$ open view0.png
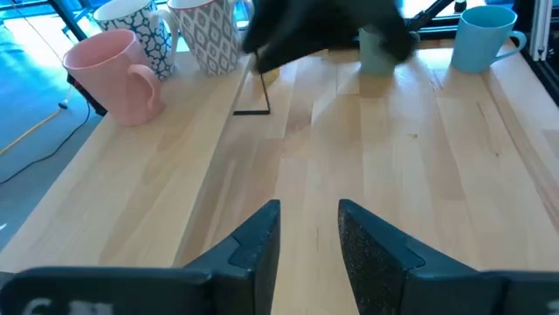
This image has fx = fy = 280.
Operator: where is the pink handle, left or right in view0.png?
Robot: left
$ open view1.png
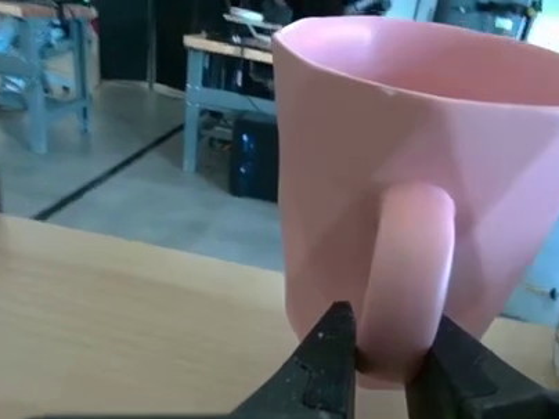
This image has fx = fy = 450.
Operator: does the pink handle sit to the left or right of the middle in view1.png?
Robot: right
